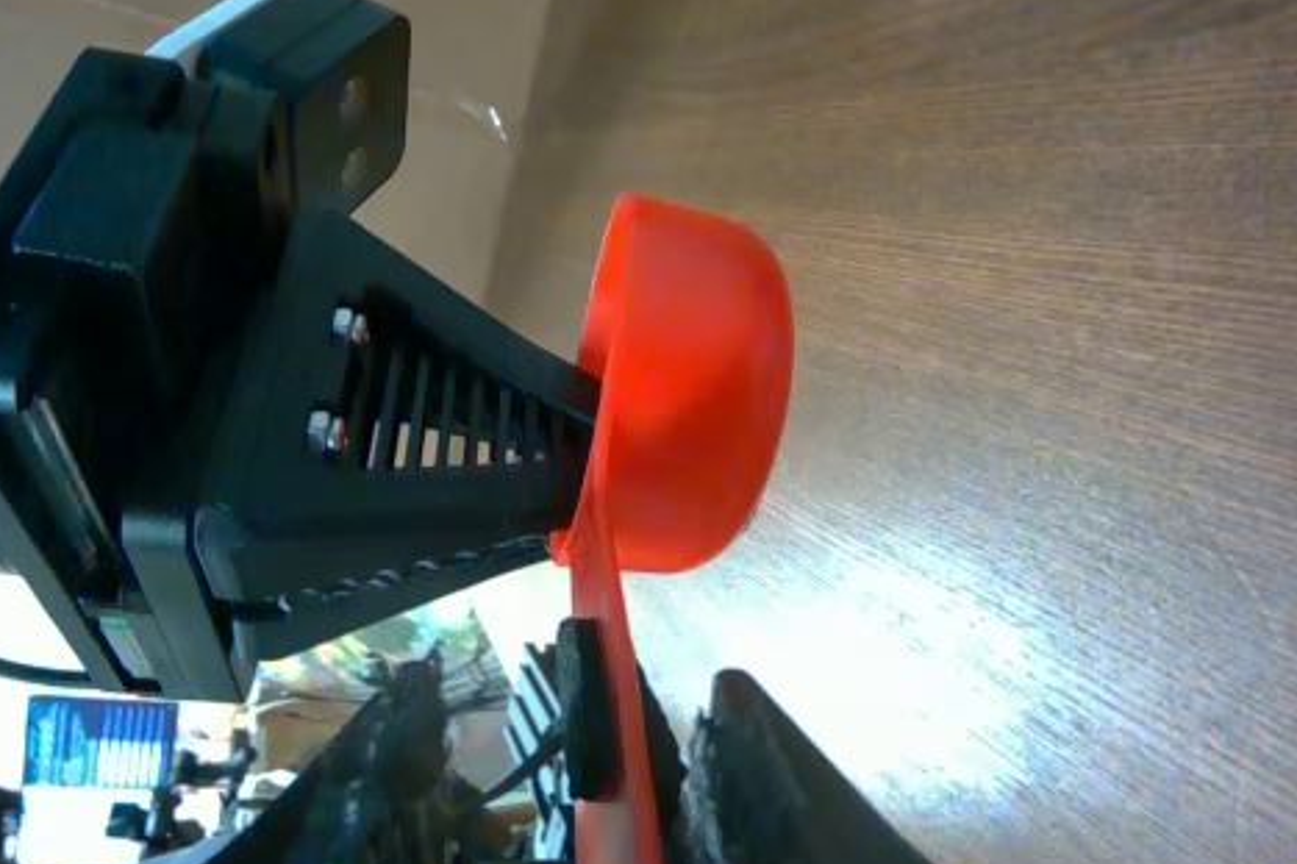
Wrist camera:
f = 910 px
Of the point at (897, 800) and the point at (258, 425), the point at (258, 425) is higher.
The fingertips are 16.8 cm off the table.
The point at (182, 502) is 21.1 cm above the table.
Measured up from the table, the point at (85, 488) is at 22.2 cm.
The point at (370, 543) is 18.5 cm above the table.
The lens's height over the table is 20.7 cm.
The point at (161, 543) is 21.2 cm above the table.
